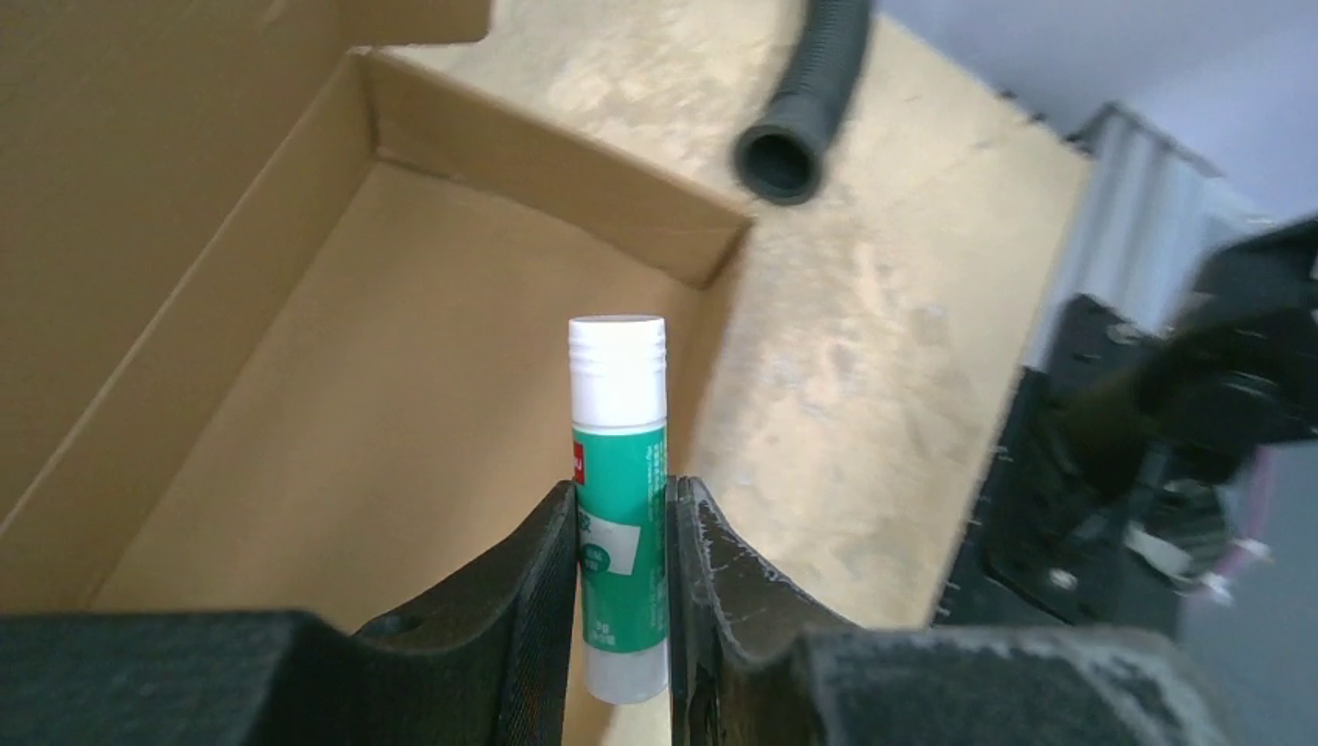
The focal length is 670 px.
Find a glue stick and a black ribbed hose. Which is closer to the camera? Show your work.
Glue stick: at (616, 342), depth ~ 13.5 cm
Black ribbed hose: at (784, 143), depth ~ 38.1 cm
Compare the depths: 13.5 < 38.1
Closer: glue stick
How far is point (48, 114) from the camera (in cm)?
15.6
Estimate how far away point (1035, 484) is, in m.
0.35
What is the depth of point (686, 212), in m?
0.31
